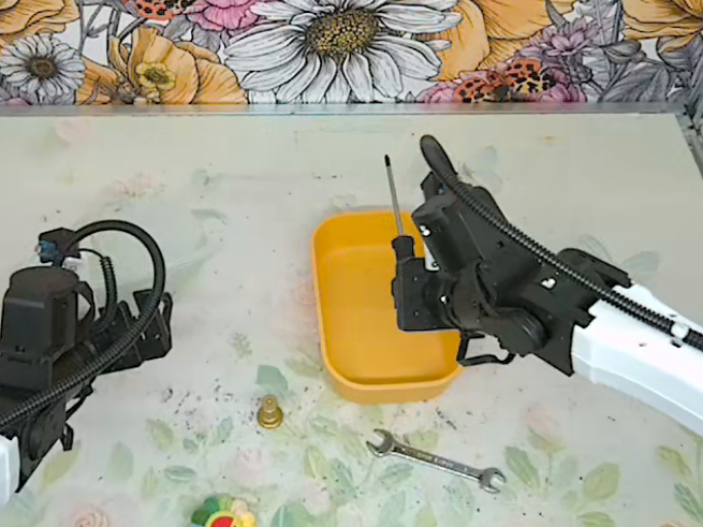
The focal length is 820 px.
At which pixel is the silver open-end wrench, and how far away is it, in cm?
(387, 444), 90.3 cm
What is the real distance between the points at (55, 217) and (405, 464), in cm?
55.9
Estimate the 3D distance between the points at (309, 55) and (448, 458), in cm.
60.0
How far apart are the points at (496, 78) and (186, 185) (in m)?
0.501
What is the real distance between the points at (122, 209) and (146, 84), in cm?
22.9
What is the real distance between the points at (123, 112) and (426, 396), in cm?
64.3
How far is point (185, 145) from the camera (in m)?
1.204
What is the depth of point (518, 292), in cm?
59.0
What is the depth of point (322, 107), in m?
1.289
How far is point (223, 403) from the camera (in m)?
0.940
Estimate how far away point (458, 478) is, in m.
0.884
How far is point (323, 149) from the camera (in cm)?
120.9
